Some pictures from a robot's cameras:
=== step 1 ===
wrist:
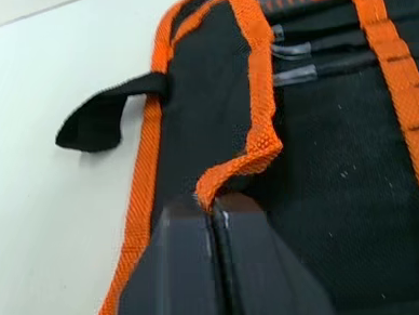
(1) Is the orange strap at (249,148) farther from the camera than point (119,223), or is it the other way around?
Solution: point (119,223)
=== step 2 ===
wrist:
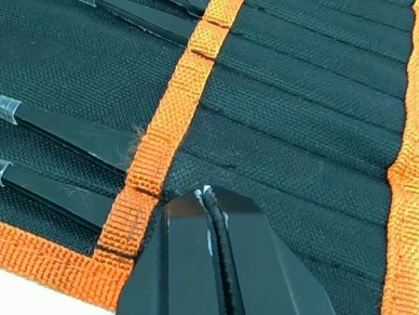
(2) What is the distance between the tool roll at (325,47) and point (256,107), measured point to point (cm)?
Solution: approx. 4 centimeters
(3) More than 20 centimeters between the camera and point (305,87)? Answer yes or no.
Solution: no
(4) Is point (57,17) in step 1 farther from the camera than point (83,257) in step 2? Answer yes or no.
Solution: yes
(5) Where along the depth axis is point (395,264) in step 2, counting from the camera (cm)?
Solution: approx. 10 centimeters
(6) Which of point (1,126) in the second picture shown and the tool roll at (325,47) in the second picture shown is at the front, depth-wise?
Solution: point (1,126) in the second picture shown
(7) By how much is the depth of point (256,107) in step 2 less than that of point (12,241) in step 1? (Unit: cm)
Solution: 4 centimeters
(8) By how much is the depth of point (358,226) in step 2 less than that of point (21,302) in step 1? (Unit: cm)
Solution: 3 centimeters
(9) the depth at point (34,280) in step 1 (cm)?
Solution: approx. 14 centimeters
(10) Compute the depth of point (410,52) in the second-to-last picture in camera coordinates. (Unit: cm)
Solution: approx. 15 centimeters
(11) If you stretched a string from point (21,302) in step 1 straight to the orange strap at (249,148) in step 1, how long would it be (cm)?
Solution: approx. 10 centimeters
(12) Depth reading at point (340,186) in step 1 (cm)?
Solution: approx. 12 centimeters
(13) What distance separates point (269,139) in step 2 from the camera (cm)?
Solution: approx. 12 centimeters
